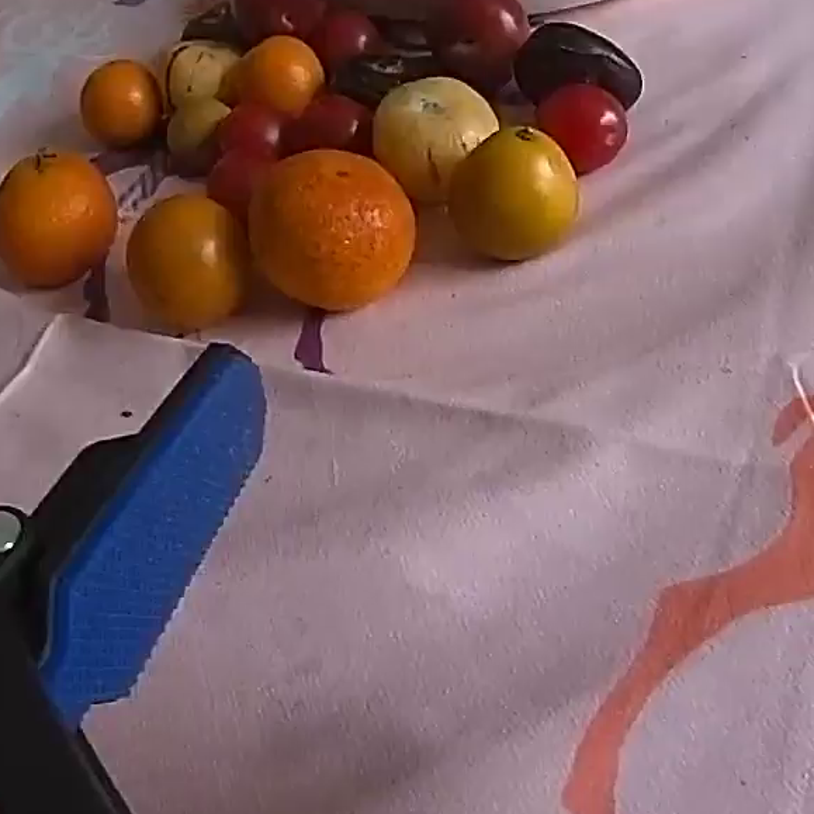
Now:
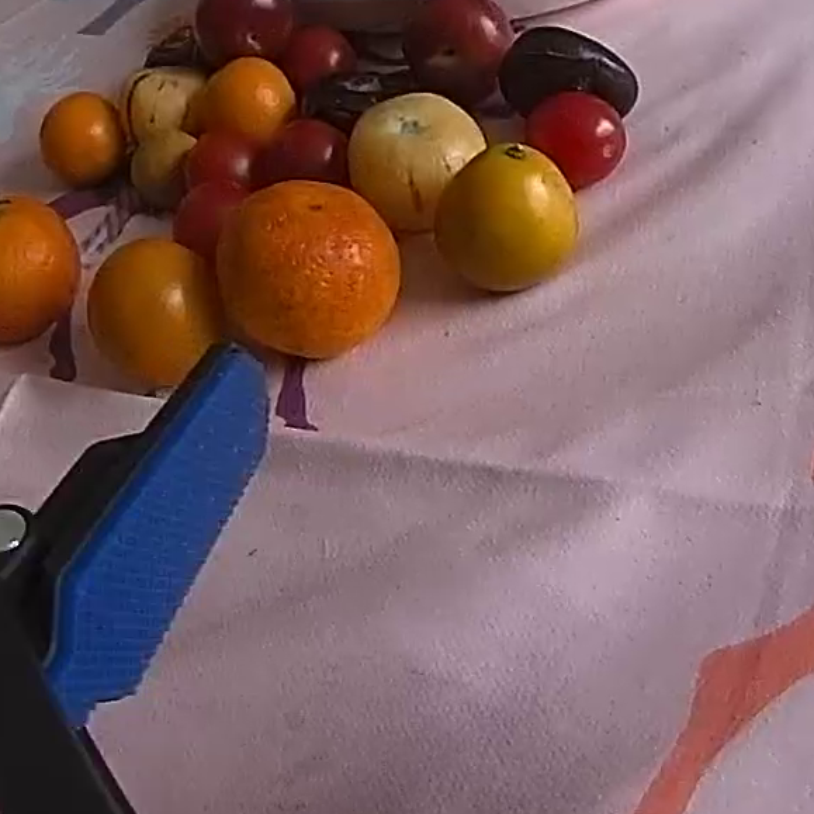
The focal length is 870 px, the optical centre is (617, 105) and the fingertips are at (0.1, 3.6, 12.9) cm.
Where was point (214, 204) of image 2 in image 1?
[246, 168]
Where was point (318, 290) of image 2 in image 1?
[341, 247]
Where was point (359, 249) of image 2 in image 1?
[379, 213]
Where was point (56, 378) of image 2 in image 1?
[92, 320]
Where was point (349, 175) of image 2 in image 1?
[372, 147]
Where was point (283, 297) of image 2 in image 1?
[309, 251]
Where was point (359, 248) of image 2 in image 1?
[379, 212]
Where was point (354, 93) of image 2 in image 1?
[380, 74]
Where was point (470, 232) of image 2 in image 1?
[480, 205]
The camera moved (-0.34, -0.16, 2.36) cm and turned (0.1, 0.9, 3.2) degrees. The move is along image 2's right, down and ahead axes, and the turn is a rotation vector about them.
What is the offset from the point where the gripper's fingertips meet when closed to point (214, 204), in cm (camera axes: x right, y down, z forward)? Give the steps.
Same point in image 1: (246, 168)
Lens distortion: too large to triangulate
Estimated depth ~ 22.9 cm
Right of the camera ~ -11.6 cm
Down from the camera ~ 2.8 cm
Offset = (right, down, depth) - fingertips = (-11.6, 2.8, 22.9) - (0.1, 3.6, 12.9) = (-11.7, -0.8, 10.0) cm
Between the fingers? no
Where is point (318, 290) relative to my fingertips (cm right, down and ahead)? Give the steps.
Same point in image 1: (341, 247)
Lens distortion: too large to triangulate
Estimated depth ~ 19.1 cm
Right of the camera ~ -7.0 cm
Down from the camera ~ 4.3 cm
Offset = (right, down, depth) - fingertips = (-7.0, 4.3, 19.1) - (0.1, 3.6, 12.9) = (-7.1, 0.7, 6.2) cm
Between the fingers? no
